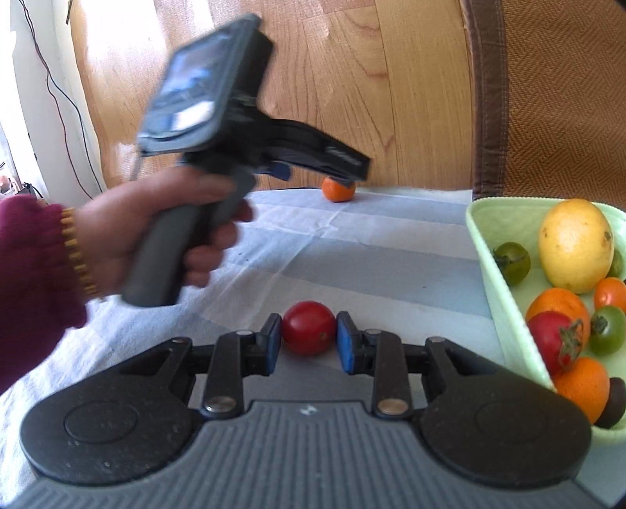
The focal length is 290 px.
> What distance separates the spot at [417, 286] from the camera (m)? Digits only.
0.191
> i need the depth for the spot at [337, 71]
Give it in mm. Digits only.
287
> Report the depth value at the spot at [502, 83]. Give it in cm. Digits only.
20.3
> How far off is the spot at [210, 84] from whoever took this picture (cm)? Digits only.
12.3
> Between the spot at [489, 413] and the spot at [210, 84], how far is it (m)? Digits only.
0.166
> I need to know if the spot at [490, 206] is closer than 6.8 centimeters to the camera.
no
